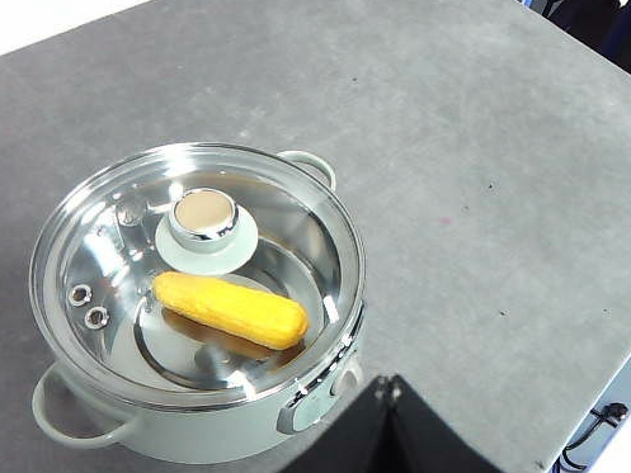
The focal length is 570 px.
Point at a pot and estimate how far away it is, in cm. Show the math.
Pixel: (230, 398)
Edge pixels: (32, 303), (362, 303)
Span in the image = 362 - 32 = 330 px
True span ≈ 23.0 cm
Depth = focal length × true span / span in the image = 570 × 23.0 / 330 = 39.7 cm
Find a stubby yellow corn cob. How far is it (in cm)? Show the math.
Pixel: (272, 321)
Edge pixels: (153, 281), (305, 332)
Span in the image = √((305 - 153)² + (332 - 281)²) = 160 px
True span ≈ 13.6 cm
Depth = focal length × true span / span in the image = 570 × 13.6 / 160 = 48.5 cm
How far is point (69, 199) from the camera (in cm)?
44.6
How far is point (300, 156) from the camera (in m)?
0.54
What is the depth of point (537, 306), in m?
0.64
